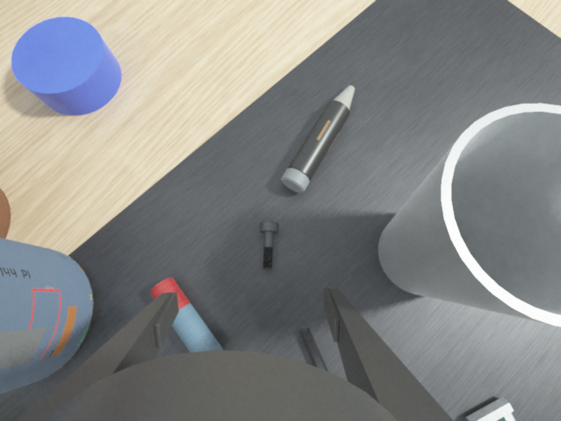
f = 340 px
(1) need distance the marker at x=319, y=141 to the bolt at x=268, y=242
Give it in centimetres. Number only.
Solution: 6.8
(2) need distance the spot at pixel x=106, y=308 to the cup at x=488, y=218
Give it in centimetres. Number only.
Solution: 21.4
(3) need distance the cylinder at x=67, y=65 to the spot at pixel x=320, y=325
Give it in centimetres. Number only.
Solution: 22.1
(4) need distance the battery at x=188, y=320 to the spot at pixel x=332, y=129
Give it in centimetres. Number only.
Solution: 13.9
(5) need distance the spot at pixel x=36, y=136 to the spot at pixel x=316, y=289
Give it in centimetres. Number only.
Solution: 21.0
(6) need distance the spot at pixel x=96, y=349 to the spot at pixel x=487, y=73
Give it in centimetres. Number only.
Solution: 30.8
